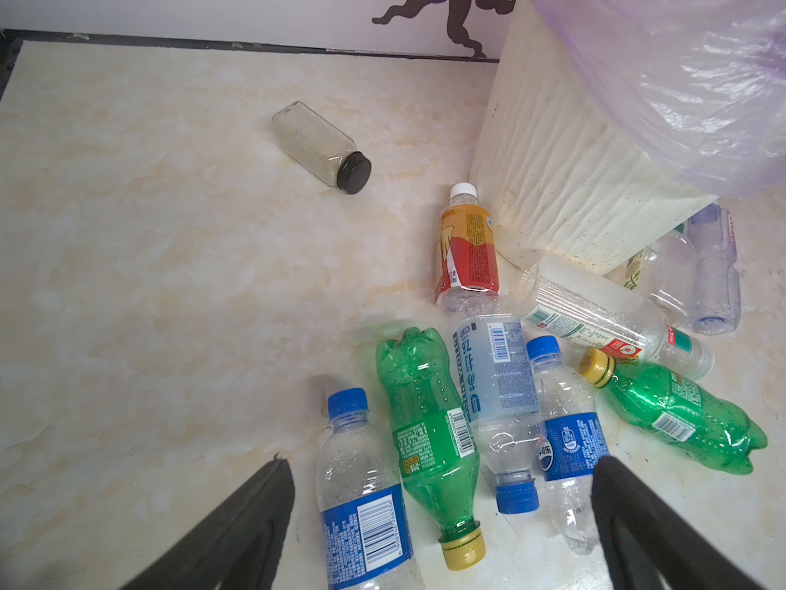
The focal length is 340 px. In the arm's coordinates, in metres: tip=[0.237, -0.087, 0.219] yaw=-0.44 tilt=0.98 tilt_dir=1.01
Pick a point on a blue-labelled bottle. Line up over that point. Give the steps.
Blue-labelled bottle: pixel (371, 564)
Spot straight below the gripper: (397, 484)
Offset right in the picture ≈ -0.014 m
Offset up in the picture ≈ -0.040 m
Picture right, in the arm's axes = (cos(yaw), sin(yaw)) = (cos(-0.44), sin(-0.44)) = (0.905, -0.426)
Picture up, in the arm's axes = (-sin(yaw), cos(yaw)) = (0.426, 0.905)
Move = offset right × picture right + offset up × picture up = -0.014 × (0.905, -0.426) + (-0.040) × (0.426, 0.905) = (-0.030, -0.030) m
Target = tip + move = (0.237, -0.087) + (-0.030, -0.030) = (0.207, -0.117) m
Length of the move = √((-0.030)² + (-0.030)²) = 0.042 m
Lined up before the move (within 0.02 m)? 0.042 ≥ 0.02, so no
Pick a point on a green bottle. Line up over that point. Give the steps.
Green bottle: pixel (438, 455)
Spot straight below the gripper: (397, 484)
Offset right in the picture ≈ 0.027 m
Offset up in the picture ≈ 0.016 m
Picture right, in the arm's axes = (cos(yaw), sin(yaw)) = (cos(-0.44), sin(-0.44)) = (0.905, -0.426)
Picture up, in the arm's axes = (-sin(yaw), cos(yaw)) = (0.426, 0.905)
Move = offset right × picture right + offset up × picture up = 0.027 × (0.905, -0.426) + 0.016 × (0.426, 0.905) = (0.031, 0.003) m
Target = tip + move = (0.237, -0.087) + (0.031, 0.003) = (0.268, -0.084) m
Length of the move = √(0.031² + 0.003²) = 0.031 m
Lined up before the move (within 0.02 m)? 0.031 ≥ 0.02, so no
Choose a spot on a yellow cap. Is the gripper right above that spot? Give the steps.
Yellow cap: pixel (465, 550)
Spot straight below the gripper: (397, 484)
Offset right in the picture ≈ 0.048 m
Offset up in the picture ≈ -0.037 m
Picture right, in the arm's axes = (cos(yaw), sin(yaw)) = (cos(-0.44), sin(-0.44)) = (0.905, -0.426)
Picture up, in the arm's axes = (-sin(yaw), cos(yaw)) = (0.426, 0.905)
Move = offset right × picture right + offset up × picture up = 0.048 × (0.905, -0.426) + (-0.037) × (0.426, 0.905) = (0.028, -0.054) m
Target = tip + move = (0.237, -0.087) + (0.028, -0.054) = (0.265, -0.141) m
Length of the move = √(0.028² + (-0.054)²) = 0.061 m
Lined up (within 0.02 m)? 0.061 ≥ 0.02, so no
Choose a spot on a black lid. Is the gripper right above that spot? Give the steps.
Black lid: pixel (355, 168)
Spot straight below the gripper: (397, 484)
Offset right in the picture ≈ -0.059 m
Offset up in the picture ≈ 0.276 m
Picture right, in the arm's axes = (cos(yaw), sin(yaw)) = (cos(-0.44), sin(-0.44)) = (0.905, -0.426)
Picture up, in the arm's axes = (-sin(yaw), cos(yaw)) = (0.426, 0.905)
Move = offset right × picture right + offset up × picture up = -0.059 × (0.905, -0.426) + 0.276 × (0.426, 0.905) = (0.064, 0.275) m
Target = tip + move = (0.237, -0.087) + (0.064, 0.275) = (0.301, 0.188) m
Length of the move = √(0.064² + 0.275²) = 0.282 m
Lined up (within 0.02 m)? 0.282 ≥ 0.02, so no
